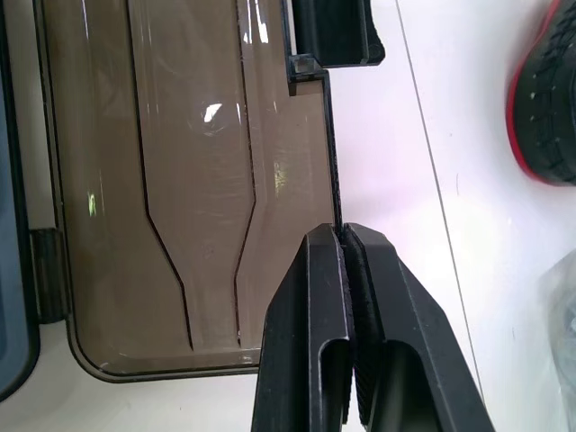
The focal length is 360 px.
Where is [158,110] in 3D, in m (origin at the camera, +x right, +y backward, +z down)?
(-0.043, -0.122, -0.037)

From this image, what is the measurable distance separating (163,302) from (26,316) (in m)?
0.046

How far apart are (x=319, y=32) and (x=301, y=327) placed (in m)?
0.093

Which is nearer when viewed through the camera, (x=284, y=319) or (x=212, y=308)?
(x=284, y=319)

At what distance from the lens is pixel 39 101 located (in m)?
0.122

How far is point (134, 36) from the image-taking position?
0.122 m

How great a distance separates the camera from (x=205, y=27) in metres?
0.121

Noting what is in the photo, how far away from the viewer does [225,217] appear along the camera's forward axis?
0.400ft

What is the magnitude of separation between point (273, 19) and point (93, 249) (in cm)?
10.0

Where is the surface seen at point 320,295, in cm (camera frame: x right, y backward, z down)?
(0.7, -6.5, 1.5)

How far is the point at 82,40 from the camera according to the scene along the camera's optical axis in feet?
0.404

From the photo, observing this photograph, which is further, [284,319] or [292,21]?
[292,21]

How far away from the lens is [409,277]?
0.227 feet

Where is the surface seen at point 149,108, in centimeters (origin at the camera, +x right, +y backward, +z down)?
(-4.6, -12.2, -3.7)

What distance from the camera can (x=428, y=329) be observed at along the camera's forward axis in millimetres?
60

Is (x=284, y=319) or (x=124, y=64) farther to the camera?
(x=124, y=64)

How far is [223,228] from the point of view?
0.122 meters

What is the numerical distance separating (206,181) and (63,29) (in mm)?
74

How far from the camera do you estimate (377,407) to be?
62mm

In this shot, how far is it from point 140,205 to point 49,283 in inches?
1.60
